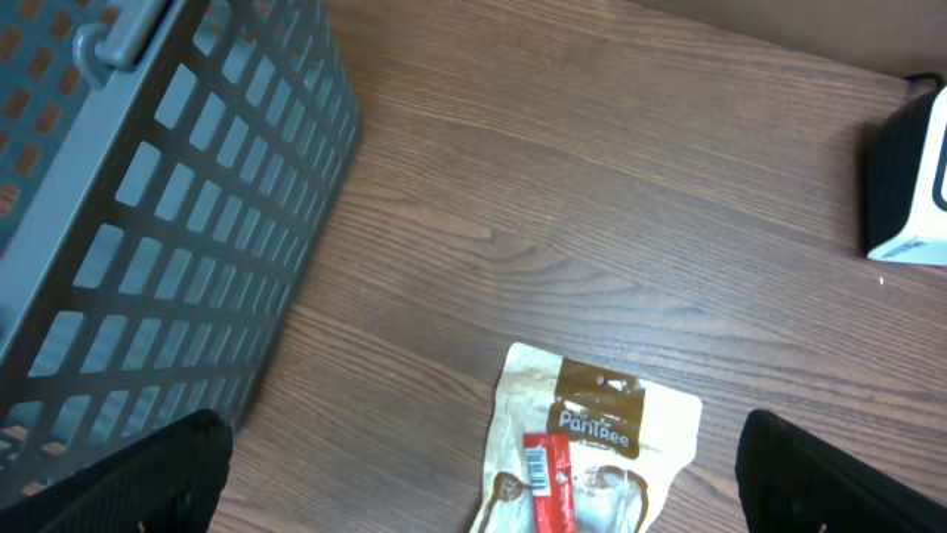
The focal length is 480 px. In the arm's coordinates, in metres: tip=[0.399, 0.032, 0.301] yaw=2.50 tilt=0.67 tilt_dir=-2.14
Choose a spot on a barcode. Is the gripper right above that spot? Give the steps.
Barcode: at (537, 465)
Spot straight below the gripper: (493, 386)
Offset right in the image ~ 0.033 m
Offset up in the image ~ -0.056 m
Image right, in the arm's axes = (cos(yaw), sin(yaw)) = (cos(2.50), sin(2.50)) = (-0.801, 0.598)
Image up, in the arm's axes = (-sin(yaw), cos(yaw)) = (-0.598, -0.801)
Move = offset right * image right + offset up * image up = 0.033 * (-0.801, 0.598) + (-0.056) * (-0.598, -0.801) = (0.007, 0.065) m
New position = tip + move = (0.399, 0.032) + (0.007, 0.065) = (0.406, 0.097) m
Distance to move = sqrt(0.007**2 + 0.065**2) = 0.065 m
Lined up (within 0.02 m)? 0.065 >= 0.02, so no
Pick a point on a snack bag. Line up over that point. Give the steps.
Snack bag: at (594, 428)
Spot straight below the gripper: (493, 386)
Offset right in the image ~ 0.077 m
Offset up in the image ~ -0.029 m
Image right, in the arm's axes = (cos(yaw), sin(yaw)) = (cos(2.50), sin(2.50)) = (-0.801, 0.598)
Image up, in the arm's axes = (-sin(yaw), cos(yaw)) = (-0.598, -0.801)
Move = offset right * image right + offset up * image up = 0.077 * (-0.801, 0.598) + (-0.029) * (-0.598, -0.801) = (-0.044, 0.069) m
New position = tip + move = (0.399, 0.032) + (-0.044, 0.069) = (0.355, 0.101) m
Distance to move = sqrt((-0.044)**2 + 0.069**2) = 0.082 m
Already lined up (within 0.02 m)? 0.082 >= 0.02, so no
